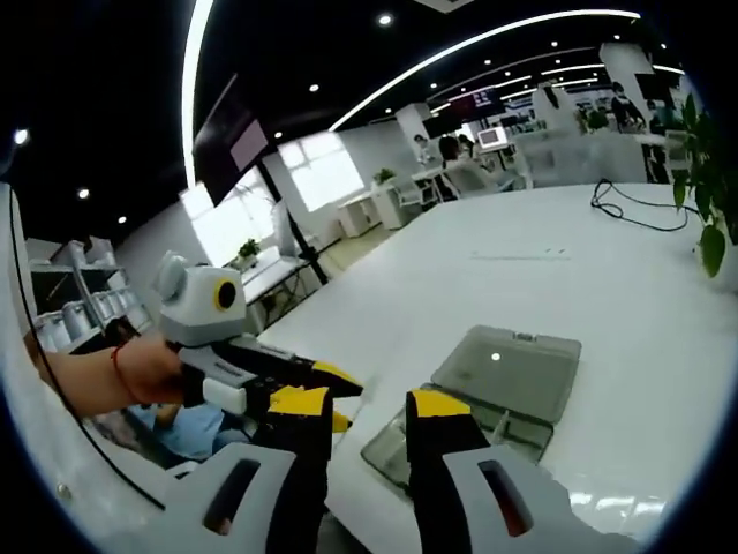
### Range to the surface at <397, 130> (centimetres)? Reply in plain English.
The estimated depth of the surface at <397, 130> from the camera is 609.5 cm.

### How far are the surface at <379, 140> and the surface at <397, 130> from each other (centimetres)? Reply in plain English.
The actual distance between the surface at <379, 140> and the surface at <397, 130> is close to 77.5 cm.

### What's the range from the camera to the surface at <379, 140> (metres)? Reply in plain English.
Seen from the camera, the surface at <379, 140> lies at a depth of 5.857 m.

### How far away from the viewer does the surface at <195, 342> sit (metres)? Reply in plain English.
The z-distance from the camera to the surface at <195, 342> is 0.148 m.

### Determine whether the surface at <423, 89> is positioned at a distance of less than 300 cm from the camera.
No.

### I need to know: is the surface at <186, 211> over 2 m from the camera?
Yes.

